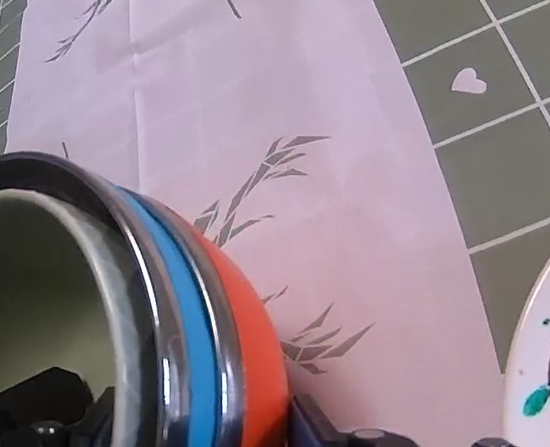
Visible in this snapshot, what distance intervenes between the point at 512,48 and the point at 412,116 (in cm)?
5.6

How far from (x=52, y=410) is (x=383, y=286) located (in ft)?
0.43

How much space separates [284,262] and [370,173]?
0.05 m

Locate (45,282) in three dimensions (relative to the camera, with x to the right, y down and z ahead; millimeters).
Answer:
(-64, 16, 152)

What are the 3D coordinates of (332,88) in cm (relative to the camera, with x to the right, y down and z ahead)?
(2.8, -6.4, 26.7)

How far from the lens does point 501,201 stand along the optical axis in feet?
0.68

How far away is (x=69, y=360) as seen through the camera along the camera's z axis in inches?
6.27

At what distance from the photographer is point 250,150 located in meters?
0.28

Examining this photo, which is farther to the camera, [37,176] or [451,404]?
[451,404]

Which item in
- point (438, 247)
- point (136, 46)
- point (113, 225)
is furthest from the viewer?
point (136, 46)

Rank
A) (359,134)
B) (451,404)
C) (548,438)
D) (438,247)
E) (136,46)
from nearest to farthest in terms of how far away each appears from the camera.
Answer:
(548,438), (451,404), (438,247), (359,134), (136,46)

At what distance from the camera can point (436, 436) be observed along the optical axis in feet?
0.62

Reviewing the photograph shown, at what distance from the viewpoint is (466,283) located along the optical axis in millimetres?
203

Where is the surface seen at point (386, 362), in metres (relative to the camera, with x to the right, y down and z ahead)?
(0.042, 0.051, 0.208)

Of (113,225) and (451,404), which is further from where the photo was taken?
(451,404)

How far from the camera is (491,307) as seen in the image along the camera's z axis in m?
0.20

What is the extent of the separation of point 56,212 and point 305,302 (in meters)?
0.13

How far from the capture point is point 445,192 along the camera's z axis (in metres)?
0.22

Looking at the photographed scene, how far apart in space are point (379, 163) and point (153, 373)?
162 mm

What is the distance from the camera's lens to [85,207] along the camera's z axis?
121mm

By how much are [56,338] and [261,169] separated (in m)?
0.14

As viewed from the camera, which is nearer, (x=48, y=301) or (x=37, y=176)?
(x=37, y=176)

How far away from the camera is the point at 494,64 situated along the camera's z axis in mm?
228
